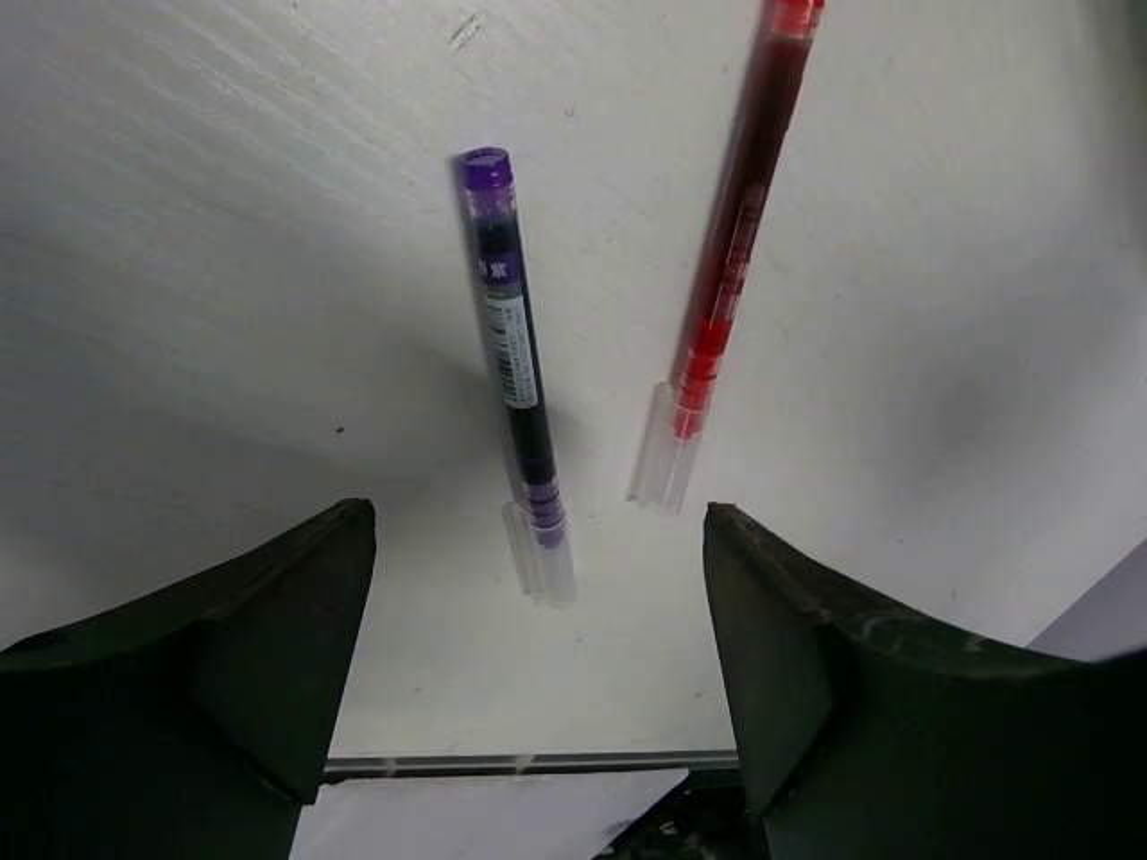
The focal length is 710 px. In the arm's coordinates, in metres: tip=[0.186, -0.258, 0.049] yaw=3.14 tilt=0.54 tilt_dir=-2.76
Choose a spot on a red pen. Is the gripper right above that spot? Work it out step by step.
Red pen: at (667, 416)
Going straight down, the gripper lands at: (469, 424)
Offset right in the picture ≈ 0.058 m
Offset up in the picture ≈ -0.017 m
Picture right, in the arm's axes = (cos(yaw), sin(yaw)) = (cos(3.14), sin(3.14)) = (-1.000, 0.002)
Picture up, in the arm's axes = (-sin(yaw), cos(yaw)) = (-0.002, -1.000)
Move = offset right × picture right + offset up × picture up = 0.058 × (-1.000, 0.002) + (-0.017) × (-0.002, -1.000) = (-0.058, 0.017) m
Goal = tip + move = (0.186, -0.258) + (-0.058, 0.017) = (0.128, -0.241) m
Distance to move = √((-0.058)² + 0.017²) = 0.060 m
Lined up (within 0.02 m)? 0.060 ≥ 0.02, so no
